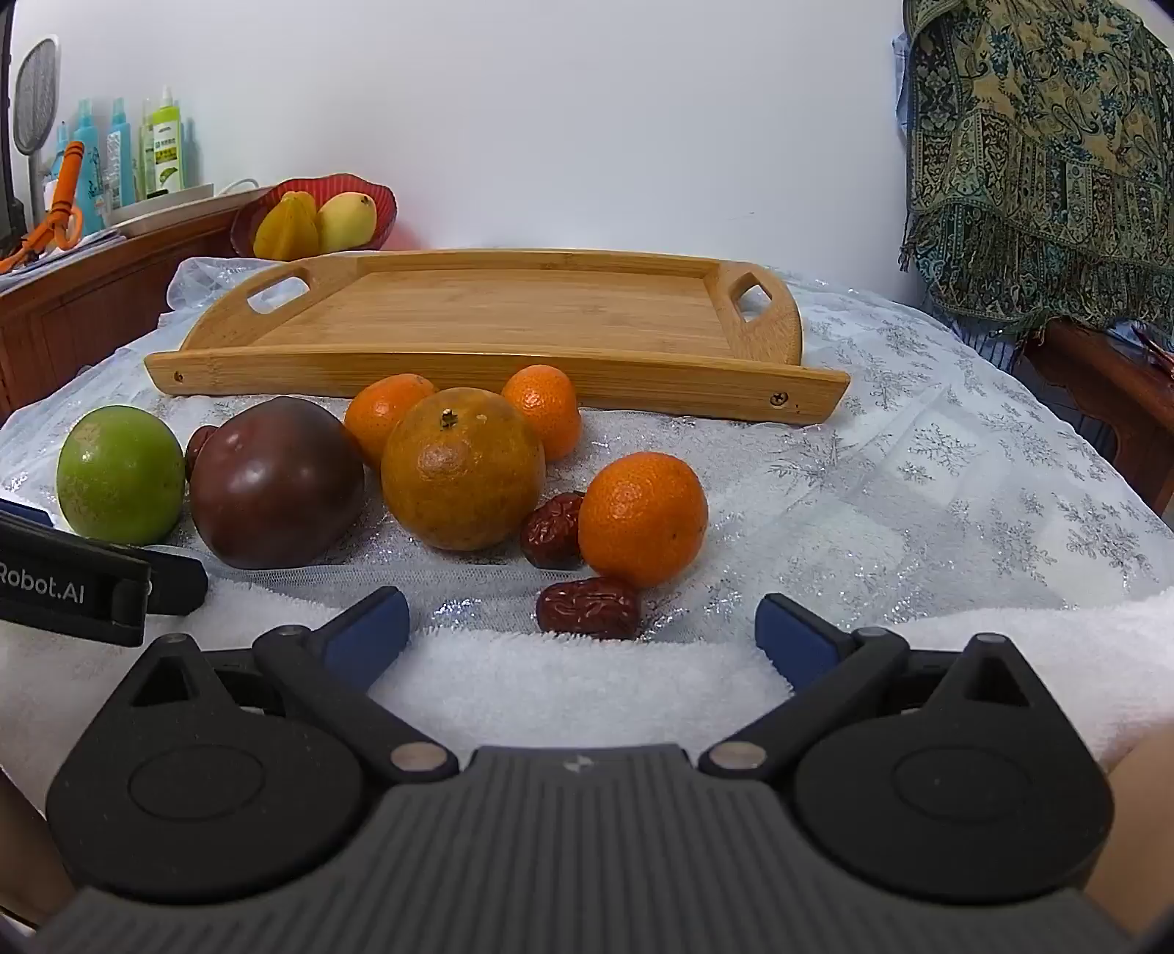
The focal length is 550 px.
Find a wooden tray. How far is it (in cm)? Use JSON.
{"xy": [646, 332], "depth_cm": 30.7}
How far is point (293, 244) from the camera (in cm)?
51.2
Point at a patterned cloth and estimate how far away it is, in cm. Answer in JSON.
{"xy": [996, 230], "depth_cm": 48.5}
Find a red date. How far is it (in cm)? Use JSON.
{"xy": [601, 607], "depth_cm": 14.1}
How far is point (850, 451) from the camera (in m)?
0.217
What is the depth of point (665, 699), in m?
0.117
